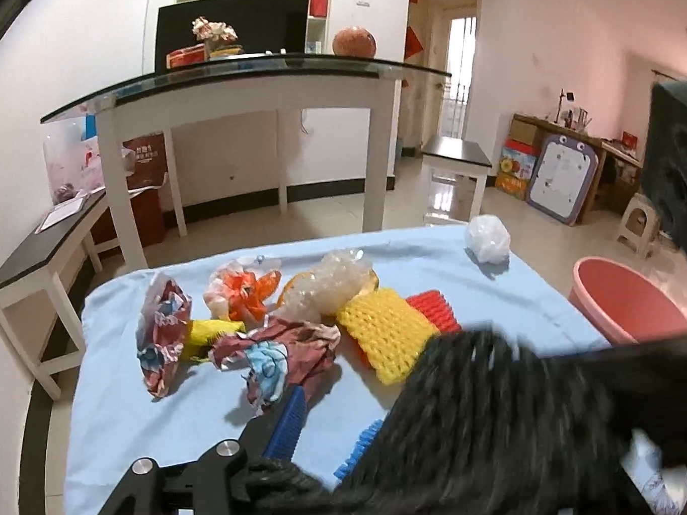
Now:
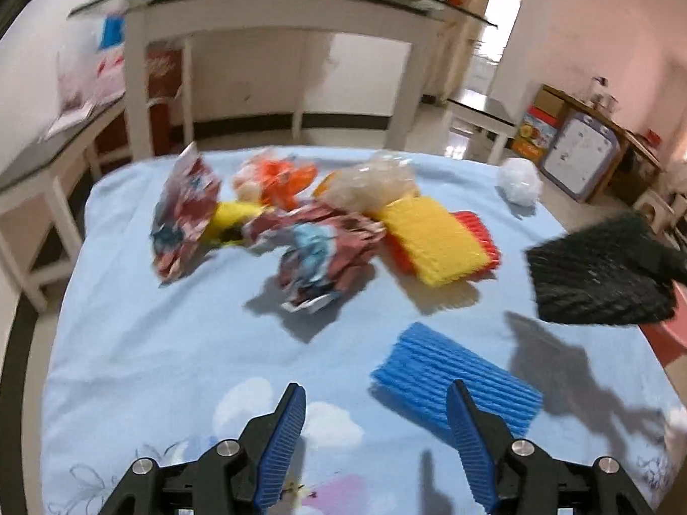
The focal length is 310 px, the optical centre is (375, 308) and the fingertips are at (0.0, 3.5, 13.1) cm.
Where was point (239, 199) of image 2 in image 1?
[211, 314]
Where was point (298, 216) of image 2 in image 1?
[257, 336]
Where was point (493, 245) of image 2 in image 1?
[456, 325]
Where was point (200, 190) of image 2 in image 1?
[172, 314]
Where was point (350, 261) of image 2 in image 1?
[308, 372]
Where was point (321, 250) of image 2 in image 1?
[275, 372]
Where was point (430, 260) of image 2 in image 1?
[385, 358]
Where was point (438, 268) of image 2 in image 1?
[393, 366]
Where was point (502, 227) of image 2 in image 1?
[473, 294]
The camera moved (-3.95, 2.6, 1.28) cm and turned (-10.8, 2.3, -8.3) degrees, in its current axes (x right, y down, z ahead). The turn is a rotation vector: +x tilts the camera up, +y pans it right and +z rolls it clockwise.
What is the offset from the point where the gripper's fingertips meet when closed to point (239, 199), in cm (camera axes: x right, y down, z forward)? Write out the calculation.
In image 1: (211, 314)
Lens distortion: noticeable, but triangulation still works here
Corrected for the turn = (211, 314) rotated by (10.8, -2.3, 8.3) degrees = (196, 229)
Parallax in x = 196 - 239 = -43 px
Pixels from centre = 196 - 375 = -179 px
Depth = (focal length * move right - pixels from centre * move ahead) / parallax = (310 * (-3.95) - (-179) * 1.28) / (-43) = (-1224.5 - (-229.12)) / (-43) = -995.38 / (-43) = 23.1 cm
Right of the camera ~ -11.3 cm
Down from the camera ~ -9.1 cm
From the fingertips = (right, down, depth) - fingertips = (-11.3, -9.1, 23.1) - (0.0, 3.5, 13.1) = (-11.3, -12.6, 10.0) cm
Between the fingers? no
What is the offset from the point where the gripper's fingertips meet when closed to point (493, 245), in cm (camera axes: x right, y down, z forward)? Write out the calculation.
In image 1: (456, 325)
Lens distortion: too large to triangulate
Depth ~ 23.7 cm
Right of the camera ~ 9.6 cm
Down from the camera ~ -5.1 cm
From the fingertips = (right, down, depth) - fingertips = (9.6, -5.1, 23.7) - (0.0, 3.5, 13.1) = (9.6, -8.6, 10.6) cm
Between the fingers? no
